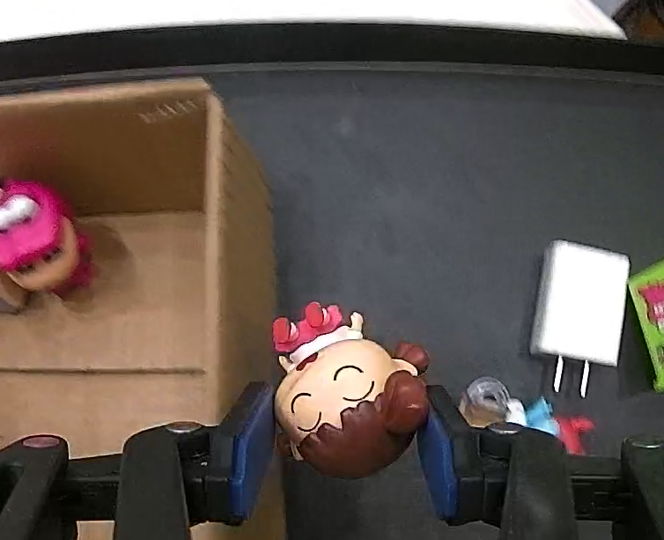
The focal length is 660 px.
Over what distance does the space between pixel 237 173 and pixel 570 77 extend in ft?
0.639

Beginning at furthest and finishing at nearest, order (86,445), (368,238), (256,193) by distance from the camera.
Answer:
(368,238)
(86,445)
(256,193)

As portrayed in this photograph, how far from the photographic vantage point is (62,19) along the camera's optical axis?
0.331 meters

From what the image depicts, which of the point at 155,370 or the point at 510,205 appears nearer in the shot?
the point at 155,370

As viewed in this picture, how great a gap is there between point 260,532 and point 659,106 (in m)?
0.279

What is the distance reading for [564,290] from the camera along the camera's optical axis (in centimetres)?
26.5

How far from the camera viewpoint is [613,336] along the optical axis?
0.858 ft

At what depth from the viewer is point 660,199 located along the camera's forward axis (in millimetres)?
294

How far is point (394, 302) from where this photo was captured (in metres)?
0.283

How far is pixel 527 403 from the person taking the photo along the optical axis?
272mm

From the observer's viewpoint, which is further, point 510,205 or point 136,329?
point 510,205

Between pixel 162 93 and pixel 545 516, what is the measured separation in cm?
16.8

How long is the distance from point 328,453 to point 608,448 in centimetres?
19.0

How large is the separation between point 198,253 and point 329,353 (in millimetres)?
155

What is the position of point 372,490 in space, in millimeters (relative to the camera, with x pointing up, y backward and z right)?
(-92, -263, 17)

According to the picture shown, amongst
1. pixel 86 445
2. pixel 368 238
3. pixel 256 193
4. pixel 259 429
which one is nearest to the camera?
pixel 259 429

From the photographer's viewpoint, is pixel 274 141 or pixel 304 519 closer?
pixel 304 519

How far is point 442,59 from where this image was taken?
0.307m

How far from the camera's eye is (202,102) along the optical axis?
0.199m

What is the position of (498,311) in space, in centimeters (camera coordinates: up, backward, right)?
(-1.8, -28.2, 7.3)

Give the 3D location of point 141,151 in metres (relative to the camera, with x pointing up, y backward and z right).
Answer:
(0.042, -0.227, -0.069)

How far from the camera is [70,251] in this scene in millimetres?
234

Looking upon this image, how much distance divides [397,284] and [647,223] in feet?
0.417
